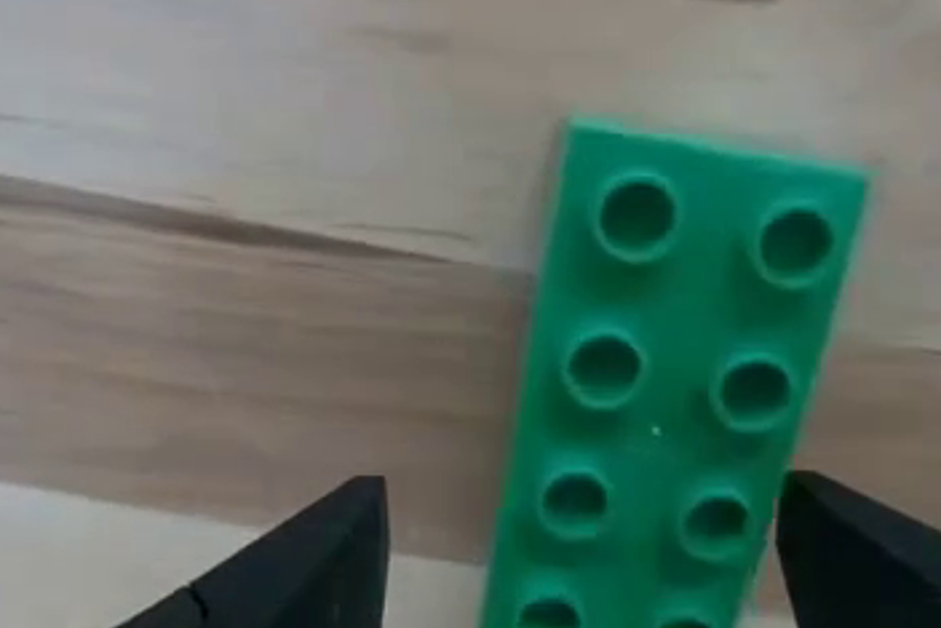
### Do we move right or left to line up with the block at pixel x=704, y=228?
right

